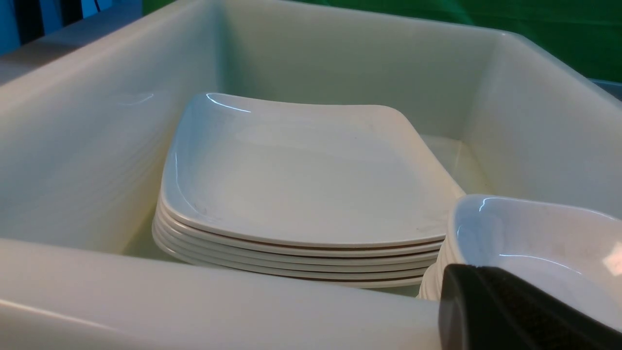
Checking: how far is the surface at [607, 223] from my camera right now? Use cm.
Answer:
26.6
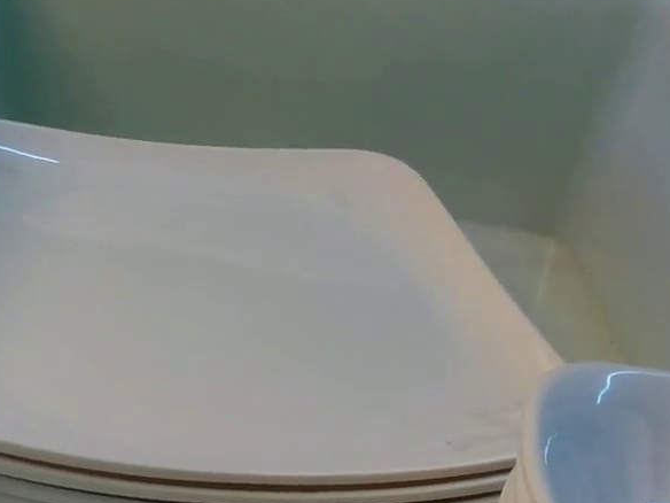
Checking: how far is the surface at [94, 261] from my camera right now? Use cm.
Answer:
40.2
